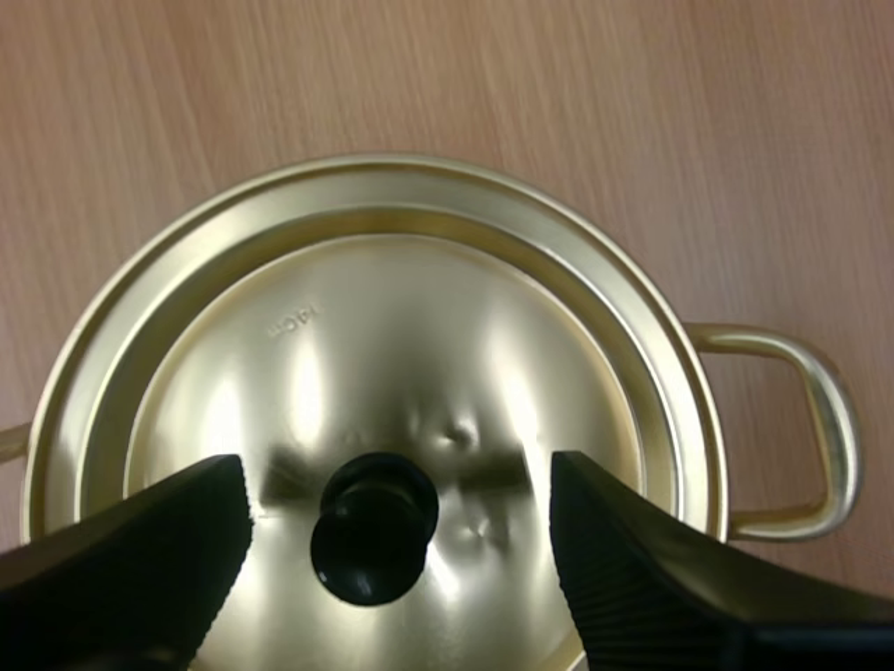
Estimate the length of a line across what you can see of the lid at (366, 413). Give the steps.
Actual span ~ 16.6 cm
Edge pixels: (38, 413), (710, 413)
Span in the image = 710 - 38 = 672 px
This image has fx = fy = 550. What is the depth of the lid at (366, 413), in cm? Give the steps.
Distance from the camera = focal length * actual span / span in the image = 550 * 16.6 / 672 = 13.6 cm
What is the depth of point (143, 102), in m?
0.204
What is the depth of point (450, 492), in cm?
14.7
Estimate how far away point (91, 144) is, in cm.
20.2
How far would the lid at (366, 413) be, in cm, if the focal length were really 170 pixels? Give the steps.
Distance from the camera = focal length * actual span / span in the image = 170 * 16.6 / 672 = 4.2 cm
